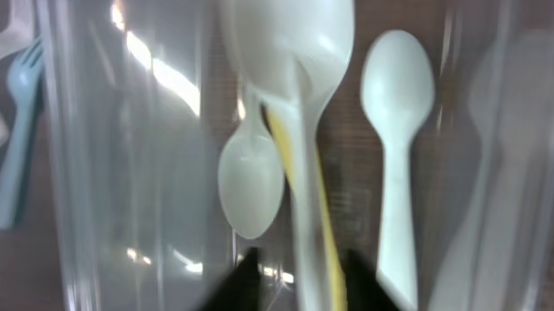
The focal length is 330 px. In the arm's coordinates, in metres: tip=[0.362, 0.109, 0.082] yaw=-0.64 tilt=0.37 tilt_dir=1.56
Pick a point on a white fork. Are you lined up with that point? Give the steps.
White fork: at (15, 38)
Where the gripper would land: (339, 185)
Gap right in the picture ≈ -0.232 m
Gap up in the picture ≈ 0.092 m
Picture right, in the arm's axes = (cos(yaw), sin(yaw)) = (cos(-0.64), sin(-0.64)) = (0.802, -0.597)
Picture up, in the arm's axes = (-sin(yaw), cos(yaw)) = (0.597, 0.802)
Move = gap right * picture right + gap up * picture up = -0.232 * (0.802, -0.597) + 0.092 * (0.597, 0.802) = (-0.131, 0.212) m
Goal = tip + move = (0.362, 0.109) + (-0.131, 0.212) = (0.231, 0.321) m
Distance to move = sqrt((-0.131)^2 + 0.212^2) = 0.249 m
Lined up (within 0.02 m)? 0.249 >= 0.02, so no
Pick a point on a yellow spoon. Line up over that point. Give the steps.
Yellow spoon: at (279, 133)
Where the gripper would land: (339, 185)
Gap right in the picture ≈ -0.032 m
Gap up in the picture ≈ 0.030 m
Picture right, in the arm's axes = (cos(yaw), sin(yaw)) = (cos(-0.64), sin(-0.64)) = (0.802, -0.597)
Picture up, in the arm's axes = (-sin(yaw), cos(yaw)) = (0.597, 0.802)
Move = gap right * picture right + gap up * picture up = -0.032 * (0.802, -0.597) + 0.030 * (0.597, 0.802) = (-0.008, 0.043) m
Goal = tip + move = (0.362, 0.109) + (-0.008, 0.043) = (0.354, 0.152) m
Distance to move = sqrt((-0.008)^2 + 0.043^2) = 0.044 m
Lined up before moving (within 0.02 m)? 0.044 >= 0.02, so no
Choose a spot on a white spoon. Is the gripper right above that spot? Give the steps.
White spoon: at (250, 168)
Where the gripper would land: (339, 185)
Gap right in the picture ≈ -0.050 m
Gap up in the picture ≈ 0.009 m
Picture right, in the arm's axes = (cos(yaw), sin(yaw)) = (cos(-0.64), sin(-0.64)) = (0.802, -0.597)
Picture up, in the arm's axes = (-sin(yaw), cos(yaw)) = (0.597, 0.802)
Move = gap right * picture right + gap up * picture up = -0.050 * (0.802, -0.597) + 0.009 * (0.597, 0.802) = (-0.035, 0.037) m
Goal = tip + move = (0.362, 0.109) + (-0.035, 0.037) = (0.327, 0.146) m
Distance to move = sqrt((-0.035)^2 + 0.037^2) = 0.051 m
Lined up (within 0.02 m)? 0.051 >= 0.02, so no
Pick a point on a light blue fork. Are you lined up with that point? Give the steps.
Light blue fork: at (26, 68)
Where the gripper would land: (339, 185)
Gap right in the picture ≈ -0.216 m
Gap up in the picture ≈ 0.070 m
Picture right, in the arm's axes = (cos(yaw), sin(yaw)) = (cos(-0.64), sin(-0.64)) = (0.802, -0.597)
Picture up, in the arm's axes = (-sin(yaw), cos(yaw)) = (0.597, 0.802)
Move = gap right * picture right + gap up * picture up = -0.216 * (0.802, -0.597) + 0.070 * (0.597, 0.802) = (-0.131, 0.185) m
Goal = tip + move = (0.362, 0.109) + (-0.131, 0.185) = (0.231, 0.294) m
Distance to move = sqrt((-0.131)^2 + 0.185^2) = 0.227 m
Lined up (within 0.02 m)? 0.227 >= 0.02, so no
